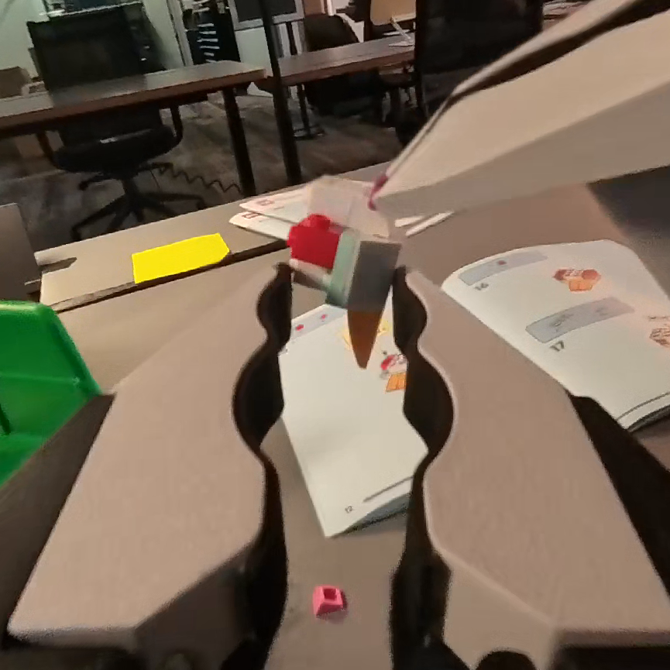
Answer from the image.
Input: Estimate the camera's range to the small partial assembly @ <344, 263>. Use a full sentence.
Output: The image puts the small partial assembly @ <344, 263> at a depth of 14 centimetres.
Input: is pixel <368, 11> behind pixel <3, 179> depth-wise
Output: No
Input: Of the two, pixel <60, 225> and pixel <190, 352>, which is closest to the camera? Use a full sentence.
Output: Between pixel <60, 225> and pixel <190, 352>, the one closer to the camera is pixel <190, 352>.
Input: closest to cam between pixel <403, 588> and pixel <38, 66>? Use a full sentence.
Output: Checking pixel <403, 588> against pixel <38, 66>, the one with less depth is pixel <403, 588>.
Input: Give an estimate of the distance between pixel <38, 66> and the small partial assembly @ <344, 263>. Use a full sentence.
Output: The segment joining pixel <38, 66> and the small partial assembly @ <344, 263> has a length of 329 centimetres.
